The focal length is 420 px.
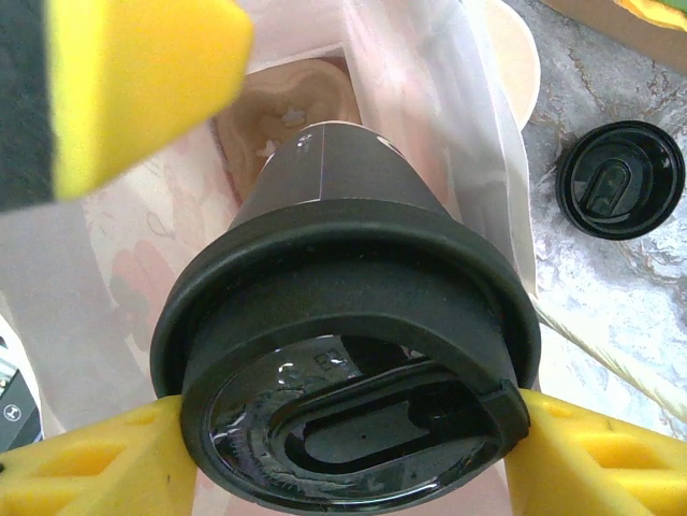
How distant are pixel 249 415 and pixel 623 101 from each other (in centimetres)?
39.1

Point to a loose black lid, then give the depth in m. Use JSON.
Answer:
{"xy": [622, 178], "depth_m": 0.332}

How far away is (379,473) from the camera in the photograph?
9.1 centimetres

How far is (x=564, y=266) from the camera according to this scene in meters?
0.360

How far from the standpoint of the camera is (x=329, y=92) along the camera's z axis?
310 millimetres

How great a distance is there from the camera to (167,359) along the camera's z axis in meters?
0.088

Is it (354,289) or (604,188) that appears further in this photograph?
(604,188)

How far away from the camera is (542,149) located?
347mm

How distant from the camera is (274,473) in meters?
0.089

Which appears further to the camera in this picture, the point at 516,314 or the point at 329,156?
the point at 329,156

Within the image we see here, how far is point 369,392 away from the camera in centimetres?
7.9

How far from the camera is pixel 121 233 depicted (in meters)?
0.171

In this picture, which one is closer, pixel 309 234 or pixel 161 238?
pixel 309 234

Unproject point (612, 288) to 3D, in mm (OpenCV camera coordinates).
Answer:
(232, 26, 361)

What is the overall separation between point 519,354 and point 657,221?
0.306 meters

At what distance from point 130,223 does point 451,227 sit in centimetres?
15.1

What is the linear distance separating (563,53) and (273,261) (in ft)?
1.182

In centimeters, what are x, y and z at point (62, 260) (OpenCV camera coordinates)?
(-9.2, 0.1, 13.6)
